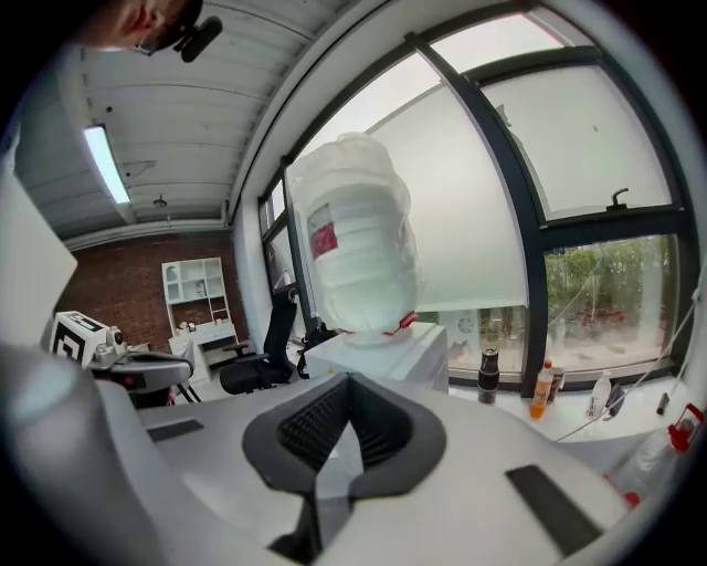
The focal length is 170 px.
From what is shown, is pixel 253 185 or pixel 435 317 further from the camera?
pixel 253 185

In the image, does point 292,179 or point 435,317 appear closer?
point 292,179

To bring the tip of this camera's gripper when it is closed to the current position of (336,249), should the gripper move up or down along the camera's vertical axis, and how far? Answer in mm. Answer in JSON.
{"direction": "up", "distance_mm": 126}

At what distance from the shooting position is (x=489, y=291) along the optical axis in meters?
0.639

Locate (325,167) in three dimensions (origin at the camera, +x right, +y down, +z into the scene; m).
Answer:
(-0.060, -0.249, 0.305)

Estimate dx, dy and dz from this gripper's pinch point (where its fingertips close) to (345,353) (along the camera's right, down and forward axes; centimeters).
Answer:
(-1.3, 10.0, 25.7)

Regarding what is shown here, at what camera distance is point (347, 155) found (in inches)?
11.35

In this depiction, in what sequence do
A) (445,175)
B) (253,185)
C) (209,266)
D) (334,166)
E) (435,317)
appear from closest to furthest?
(334,166)
(445,175)
(435,317)
(253,185)
(209,266)

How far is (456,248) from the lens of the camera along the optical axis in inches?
28.17

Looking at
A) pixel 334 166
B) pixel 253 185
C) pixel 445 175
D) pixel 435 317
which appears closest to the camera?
pixel 334 166

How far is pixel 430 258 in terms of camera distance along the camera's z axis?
0.816 m

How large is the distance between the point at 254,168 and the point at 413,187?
1.915 metres

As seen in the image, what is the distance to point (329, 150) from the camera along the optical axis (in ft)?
0.972

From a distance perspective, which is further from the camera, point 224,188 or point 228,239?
point 228,239

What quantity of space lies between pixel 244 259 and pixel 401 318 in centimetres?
256.3

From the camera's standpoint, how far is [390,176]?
0.292m

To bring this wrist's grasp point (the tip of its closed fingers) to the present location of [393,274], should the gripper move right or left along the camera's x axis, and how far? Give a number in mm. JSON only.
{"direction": "right", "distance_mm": 83}

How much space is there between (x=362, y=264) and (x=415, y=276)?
0.118 m

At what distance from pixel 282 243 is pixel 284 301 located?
34.18 inches

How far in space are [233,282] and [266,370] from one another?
7.634ft

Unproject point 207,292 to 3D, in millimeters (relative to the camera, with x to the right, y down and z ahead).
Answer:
(-2463, 107, 2274)

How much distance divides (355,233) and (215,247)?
3.419 m

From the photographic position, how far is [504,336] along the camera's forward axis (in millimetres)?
637

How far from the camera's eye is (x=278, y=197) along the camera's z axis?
76.74 inches

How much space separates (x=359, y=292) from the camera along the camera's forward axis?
32.6cm

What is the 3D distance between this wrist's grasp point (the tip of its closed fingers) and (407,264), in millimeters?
261

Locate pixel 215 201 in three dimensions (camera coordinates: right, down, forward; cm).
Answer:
(-239.5, -146.5, 223.0)
